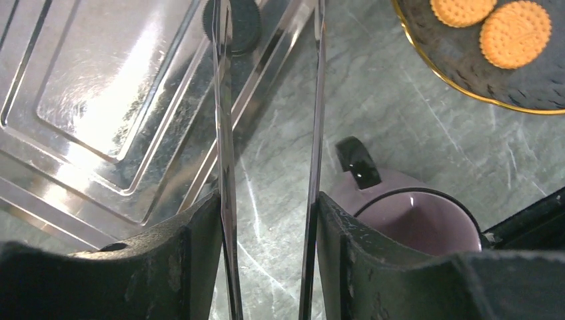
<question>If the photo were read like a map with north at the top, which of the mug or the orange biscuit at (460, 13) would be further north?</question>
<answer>the orange biscuit</answer>
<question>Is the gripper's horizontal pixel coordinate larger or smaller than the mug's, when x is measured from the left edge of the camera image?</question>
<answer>smaller</answer>
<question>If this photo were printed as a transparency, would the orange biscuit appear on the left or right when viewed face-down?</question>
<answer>left</answer>
